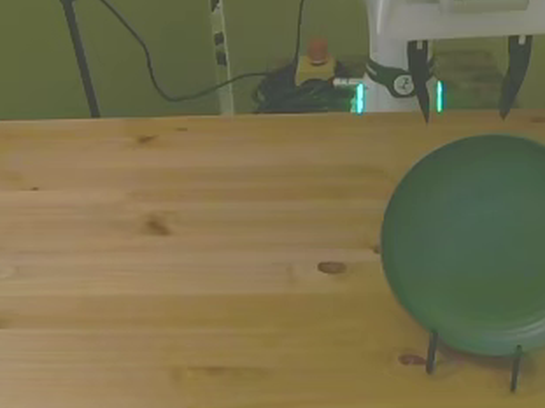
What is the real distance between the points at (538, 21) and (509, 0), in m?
0.040
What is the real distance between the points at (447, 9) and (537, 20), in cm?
9.3
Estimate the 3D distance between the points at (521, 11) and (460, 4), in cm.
6.3
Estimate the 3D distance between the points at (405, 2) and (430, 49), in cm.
6.0
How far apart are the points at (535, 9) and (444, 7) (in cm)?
9.3
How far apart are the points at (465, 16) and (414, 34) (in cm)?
5.4
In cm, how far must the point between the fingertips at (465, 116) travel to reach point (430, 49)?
9.6
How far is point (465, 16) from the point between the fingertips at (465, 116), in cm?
12.2
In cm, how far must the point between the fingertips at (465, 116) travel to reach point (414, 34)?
12.3
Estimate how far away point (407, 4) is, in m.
0.699
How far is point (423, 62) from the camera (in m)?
0.734
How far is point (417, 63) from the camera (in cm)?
73.5
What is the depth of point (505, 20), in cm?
70.3
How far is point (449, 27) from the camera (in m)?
0.708
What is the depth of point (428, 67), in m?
0.737
